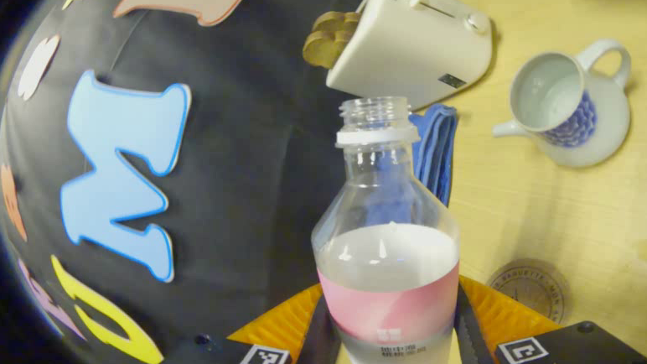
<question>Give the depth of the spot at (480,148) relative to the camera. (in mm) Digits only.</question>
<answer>240</answer>
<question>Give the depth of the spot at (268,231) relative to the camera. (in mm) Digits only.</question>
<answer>409</answer>
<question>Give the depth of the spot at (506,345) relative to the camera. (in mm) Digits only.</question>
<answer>55</answer>
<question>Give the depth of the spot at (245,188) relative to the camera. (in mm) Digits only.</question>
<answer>393</answer>
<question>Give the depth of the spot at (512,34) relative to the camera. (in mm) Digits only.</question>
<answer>195</answer>
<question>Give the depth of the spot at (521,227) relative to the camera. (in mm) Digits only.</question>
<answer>173</answer>
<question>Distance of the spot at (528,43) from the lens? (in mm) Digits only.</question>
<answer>174</answer>
